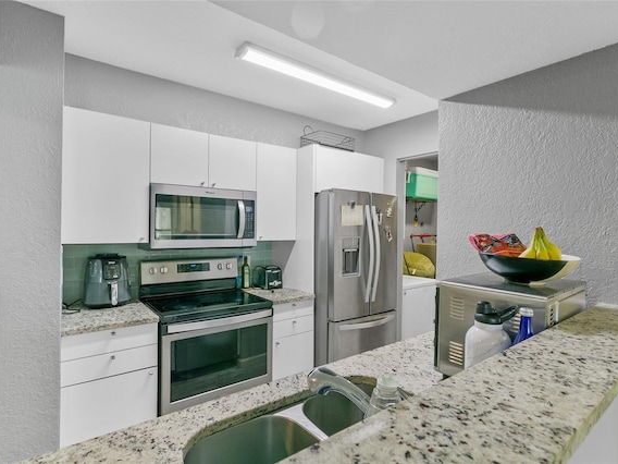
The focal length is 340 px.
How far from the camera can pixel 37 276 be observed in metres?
1.61

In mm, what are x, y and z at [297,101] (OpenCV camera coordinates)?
(-106, -1170, 3051)

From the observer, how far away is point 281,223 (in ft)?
9.73

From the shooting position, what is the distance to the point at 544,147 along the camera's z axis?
4.13 ft

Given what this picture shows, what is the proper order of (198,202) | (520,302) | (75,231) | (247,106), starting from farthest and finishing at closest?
(247,106) → (198,202) → (75,231) → (520,302)

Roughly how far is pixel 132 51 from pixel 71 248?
1375mm

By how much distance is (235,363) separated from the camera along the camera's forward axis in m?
2.43

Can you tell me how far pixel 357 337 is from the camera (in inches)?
116

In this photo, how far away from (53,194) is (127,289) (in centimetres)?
89

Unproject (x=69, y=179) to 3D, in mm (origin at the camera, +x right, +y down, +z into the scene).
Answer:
(-1440, -316, 1995)

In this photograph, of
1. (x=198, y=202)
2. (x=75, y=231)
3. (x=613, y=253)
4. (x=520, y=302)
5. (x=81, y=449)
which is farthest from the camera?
(x=198, y=202)

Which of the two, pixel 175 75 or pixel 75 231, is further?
pixel 175 75

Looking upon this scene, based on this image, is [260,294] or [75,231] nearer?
[75,231]

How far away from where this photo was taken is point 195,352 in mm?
2238

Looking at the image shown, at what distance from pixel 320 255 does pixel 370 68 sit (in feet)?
6.03

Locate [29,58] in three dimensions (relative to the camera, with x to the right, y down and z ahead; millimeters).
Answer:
(-1333, -828, 1584)

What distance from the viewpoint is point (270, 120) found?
3233 millimetres

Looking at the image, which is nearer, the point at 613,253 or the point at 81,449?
the point at 81,449

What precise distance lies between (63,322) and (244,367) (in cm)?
117

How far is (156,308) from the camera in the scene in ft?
7.40

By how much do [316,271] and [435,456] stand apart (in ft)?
8.30

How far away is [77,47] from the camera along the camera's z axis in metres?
2.11

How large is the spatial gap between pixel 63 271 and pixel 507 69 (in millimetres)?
2706
